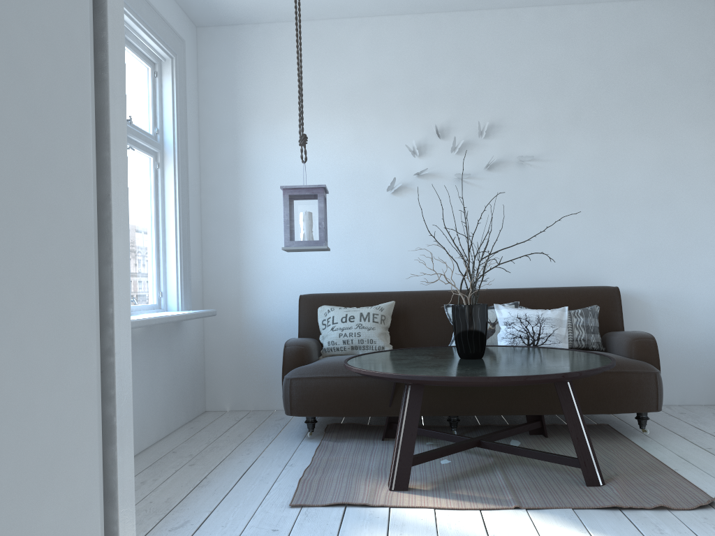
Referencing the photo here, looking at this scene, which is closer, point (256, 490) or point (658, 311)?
point (256, 490)

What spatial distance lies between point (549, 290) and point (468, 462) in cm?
155

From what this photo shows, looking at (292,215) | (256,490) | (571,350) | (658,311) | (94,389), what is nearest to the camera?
(94,389)

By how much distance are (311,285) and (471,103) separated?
1725 mm

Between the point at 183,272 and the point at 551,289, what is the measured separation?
2.41 m

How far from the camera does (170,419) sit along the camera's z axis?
12.6ft

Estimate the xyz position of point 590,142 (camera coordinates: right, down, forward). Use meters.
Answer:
(1.62, -0.95, 4.31)

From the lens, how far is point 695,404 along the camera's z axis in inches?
167

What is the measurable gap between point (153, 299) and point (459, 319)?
1927 millimetres

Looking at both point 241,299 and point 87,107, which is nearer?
point 87,107

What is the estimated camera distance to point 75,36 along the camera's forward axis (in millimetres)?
636

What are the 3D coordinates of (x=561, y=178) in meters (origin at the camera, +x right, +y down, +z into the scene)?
(1.43, -0.71, 4.33)

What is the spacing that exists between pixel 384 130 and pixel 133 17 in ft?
5.93

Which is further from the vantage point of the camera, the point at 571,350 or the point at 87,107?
the point at 571,350

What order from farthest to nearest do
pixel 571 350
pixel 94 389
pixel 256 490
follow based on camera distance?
pixel 571 350 > pixel 256 490 > pixel 94 389

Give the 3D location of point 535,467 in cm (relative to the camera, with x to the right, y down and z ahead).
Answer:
(83, 88, 289)

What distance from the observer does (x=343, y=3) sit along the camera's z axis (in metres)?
4.22

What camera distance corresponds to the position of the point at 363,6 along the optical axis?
429 cm

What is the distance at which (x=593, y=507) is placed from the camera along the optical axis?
2.36 meters

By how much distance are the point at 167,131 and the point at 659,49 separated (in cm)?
338

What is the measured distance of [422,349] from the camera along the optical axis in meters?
3.61

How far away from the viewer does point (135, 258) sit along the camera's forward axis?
11.8 feet

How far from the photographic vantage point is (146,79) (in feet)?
12.5
